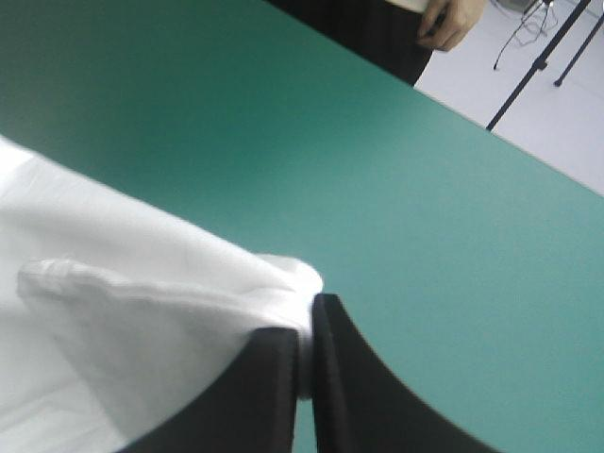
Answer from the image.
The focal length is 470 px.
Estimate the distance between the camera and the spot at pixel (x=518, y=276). 490 mm or so.
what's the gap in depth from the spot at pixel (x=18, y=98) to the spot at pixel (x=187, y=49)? I'd say 93 mm.
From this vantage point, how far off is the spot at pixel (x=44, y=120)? It's about 415 mm away.
